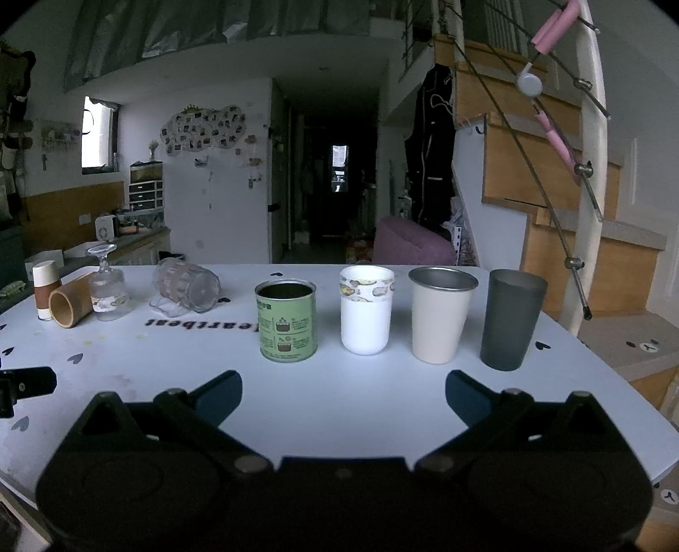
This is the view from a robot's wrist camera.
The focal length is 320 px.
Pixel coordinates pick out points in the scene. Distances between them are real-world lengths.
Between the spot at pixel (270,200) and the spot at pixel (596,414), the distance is 3.0 metres.
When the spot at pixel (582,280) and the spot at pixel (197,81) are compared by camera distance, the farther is the spot at pixel (197,81).
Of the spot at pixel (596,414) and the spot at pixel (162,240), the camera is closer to the spot at pixel (596,414).
